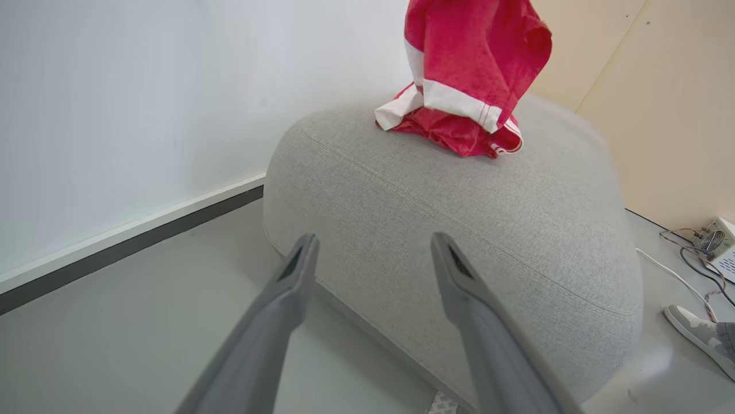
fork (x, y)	Not visible.
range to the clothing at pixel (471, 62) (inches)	10.3
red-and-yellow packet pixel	Red-and-yellow packet not found.
